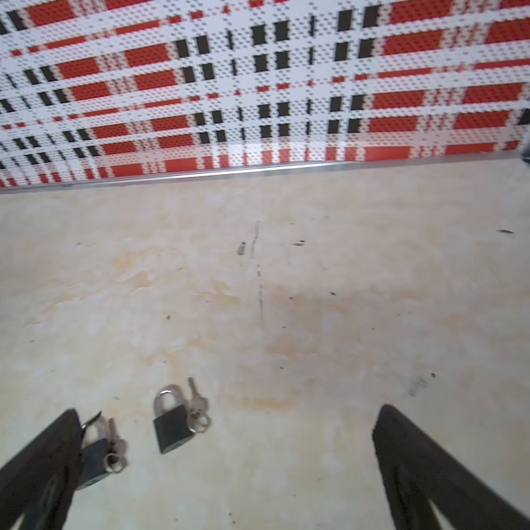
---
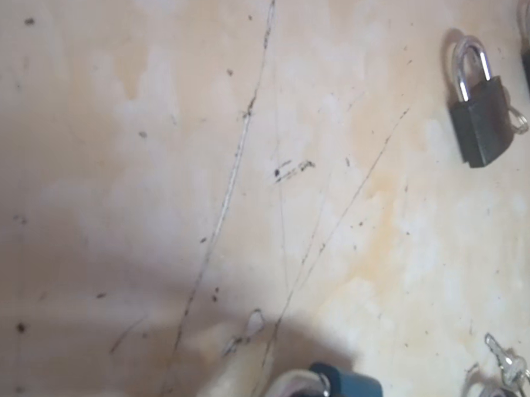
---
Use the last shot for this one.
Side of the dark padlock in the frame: right.
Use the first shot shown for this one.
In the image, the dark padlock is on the left.
